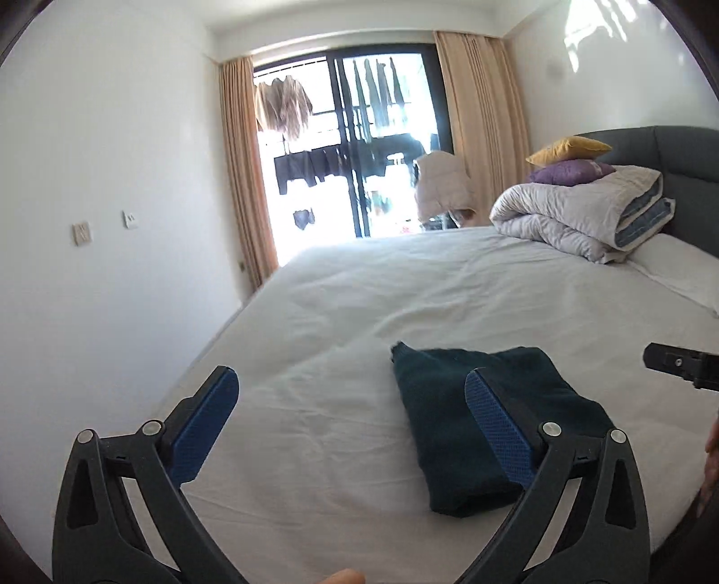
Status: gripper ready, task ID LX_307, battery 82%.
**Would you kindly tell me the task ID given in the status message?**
The task ID is LX_307.

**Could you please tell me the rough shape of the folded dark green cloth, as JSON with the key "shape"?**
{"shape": "rectangular"}

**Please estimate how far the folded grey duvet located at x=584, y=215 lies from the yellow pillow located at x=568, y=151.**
0.40 m

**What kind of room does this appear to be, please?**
It appears to be a bedroom.

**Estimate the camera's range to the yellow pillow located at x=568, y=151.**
0.88 m

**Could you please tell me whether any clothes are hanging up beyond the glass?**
Yes, several clothes are hanging up beyond the glass.

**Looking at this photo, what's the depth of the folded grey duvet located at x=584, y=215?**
0.77 m

